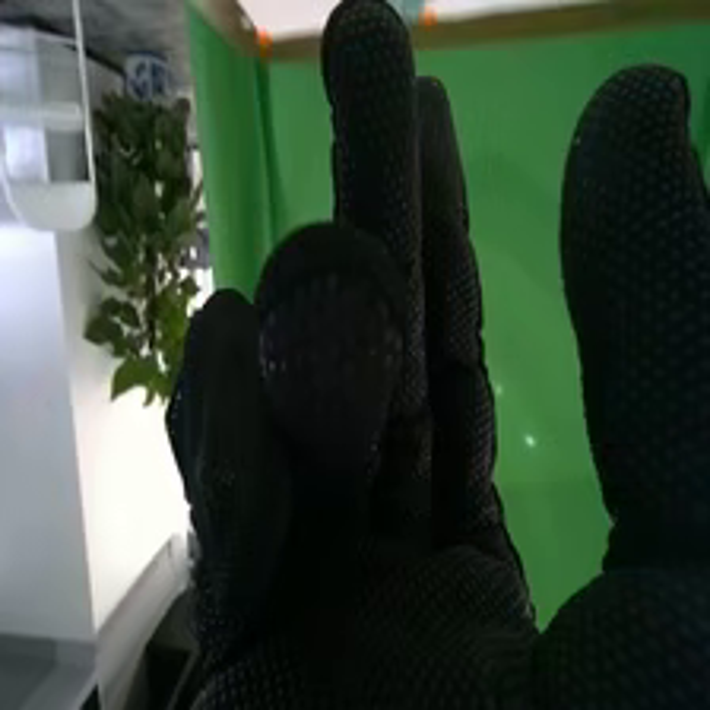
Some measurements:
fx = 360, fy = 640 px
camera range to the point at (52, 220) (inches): 83.8
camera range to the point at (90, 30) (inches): 86.2
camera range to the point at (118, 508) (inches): 106.5
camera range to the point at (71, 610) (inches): 96.8
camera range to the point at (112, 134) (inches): 95.8
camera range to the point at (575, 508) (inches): 49.1
